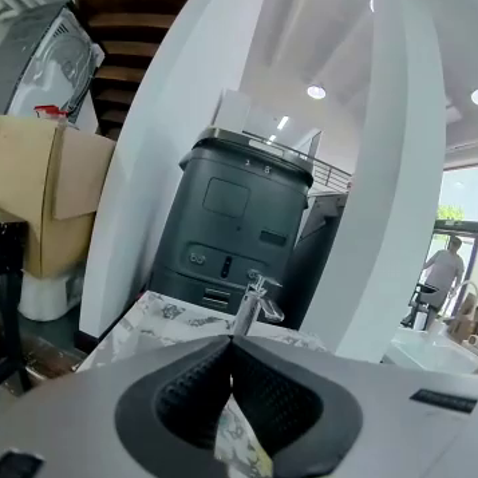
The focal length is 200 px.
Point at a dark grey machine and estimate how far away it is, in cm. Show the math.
Pixel: (236, 228)
Opposite edges: (173, 203), (296, 239)
Size in pixels = √((296 - 173)² + (239 - 203)²) = 128 px
Real size ≈ 51.5 cm
Depth = focal length × real size / size in pixels = 200 × 51.5 / 128 = 80.5 cm
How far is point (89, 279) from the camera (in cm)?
67.7
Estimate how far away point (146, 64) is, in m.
1.551
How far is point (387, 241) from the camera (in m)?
0.462
